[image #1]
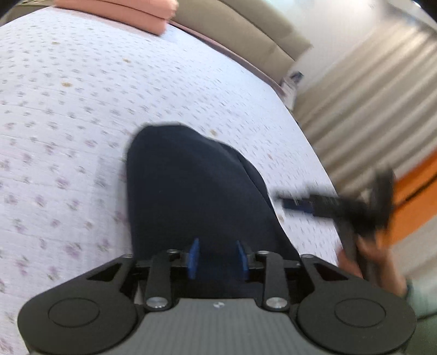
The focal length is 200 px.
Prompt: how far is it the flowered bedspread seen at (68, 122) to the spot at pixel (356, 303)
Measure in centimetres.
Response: 36 centimeters.

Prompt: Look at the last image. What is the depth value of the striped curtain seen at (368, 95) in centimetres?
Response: 126 centimeters.

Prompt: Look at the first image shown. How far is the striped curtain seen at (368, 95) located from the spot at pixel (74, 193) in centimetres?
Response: 200 centimeters.

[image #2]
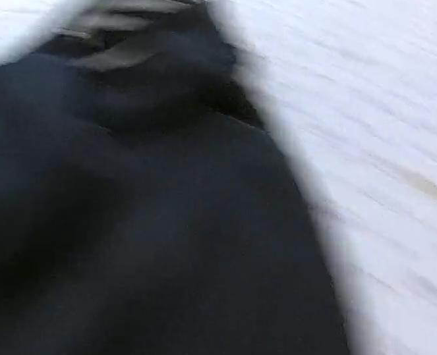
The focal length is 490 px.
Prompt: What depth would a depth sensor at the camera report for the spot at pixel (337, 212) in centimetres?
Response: 33 centimeters.

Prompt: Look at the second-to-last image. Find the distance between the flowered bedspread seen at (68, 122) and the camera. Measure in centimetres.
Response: 23 centimeters.

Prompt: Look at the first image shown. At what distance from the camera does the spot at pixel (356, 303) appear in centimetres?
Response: 5 centimeters.

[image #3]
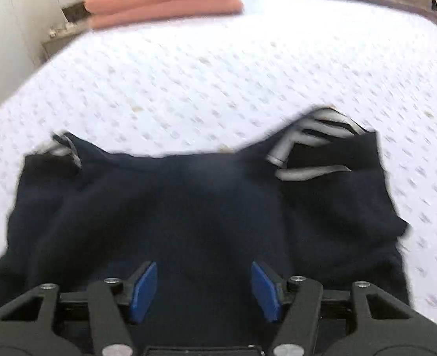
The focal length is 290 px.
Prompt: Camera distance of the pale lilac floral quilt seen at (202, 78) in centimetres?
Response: 59 centimeters.

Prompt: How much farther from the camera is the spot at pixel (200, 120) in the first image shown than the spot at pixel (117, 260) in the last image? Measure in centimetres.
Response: 21 centimeters.

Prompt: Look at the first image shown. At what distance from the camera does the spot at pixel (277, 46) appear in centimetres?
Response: 133 centimeters.

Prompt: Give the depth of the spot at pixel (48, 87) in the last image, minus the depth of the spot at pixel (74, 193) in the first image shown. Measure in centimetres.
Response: 45 centimeters.

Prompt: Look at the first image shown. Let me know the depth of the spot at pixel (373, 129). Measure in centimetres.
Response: 124 centimeters.

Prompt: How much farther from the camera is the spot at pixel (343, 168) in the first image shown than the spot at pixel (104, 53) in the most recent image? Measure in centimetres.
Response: 67 centimeters.

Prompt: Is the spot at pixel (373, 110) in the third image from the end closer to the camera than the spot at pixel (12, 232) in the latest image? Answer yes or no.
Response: No.

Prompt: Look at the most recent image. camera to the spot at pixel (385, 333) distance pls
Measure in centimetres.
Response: 6 centimeters.

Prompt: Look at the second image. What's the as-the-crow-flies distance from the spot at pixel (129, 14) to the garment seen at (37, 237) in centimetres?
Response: 28 centimeters.

